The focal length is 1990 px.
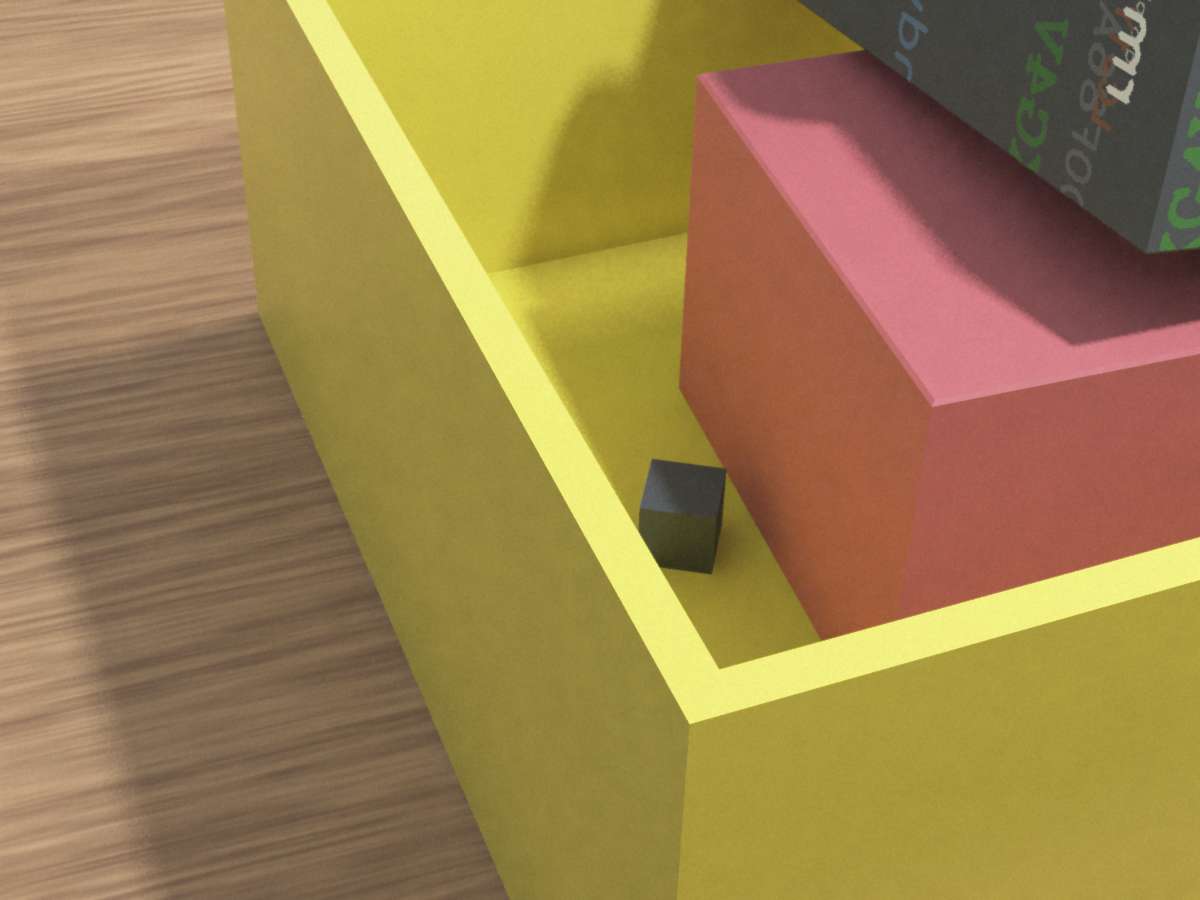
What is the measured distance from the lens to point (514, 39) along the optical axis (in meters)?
0.47

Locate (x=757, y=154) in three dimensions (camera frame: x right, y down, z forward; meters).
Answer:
(0.031, -0.059, 0.395)

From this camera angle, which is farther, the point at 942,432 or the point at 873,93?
the point at 873,93

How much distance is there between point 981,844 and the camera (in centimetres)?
28.0

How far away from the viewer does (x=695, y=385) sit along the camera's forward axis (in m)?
0.46

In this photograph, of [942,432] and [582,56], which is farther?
[582,56]

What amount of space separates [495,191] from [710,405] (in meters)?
0.09

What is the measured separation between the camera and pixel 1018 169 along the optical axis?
0.39m

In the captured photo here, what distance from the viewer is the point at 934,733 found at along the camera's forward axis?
25.8 centimetres

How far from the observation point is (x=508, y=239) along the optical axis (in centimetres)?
50.5

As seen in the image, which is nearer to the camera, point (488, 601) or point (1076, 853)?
point (1076, 853)

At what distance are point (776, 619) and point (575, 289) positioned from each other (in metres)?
0.12

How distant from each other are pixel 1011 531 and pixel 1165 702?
0.299ft

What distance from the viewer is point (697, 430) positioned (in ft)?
1.52

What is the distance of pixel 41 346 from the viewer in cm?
48.8

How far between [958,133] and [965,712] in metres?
0.18

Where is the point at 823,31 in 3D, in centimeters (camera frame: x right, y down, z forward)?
(5.6, -10.5, 50.1)
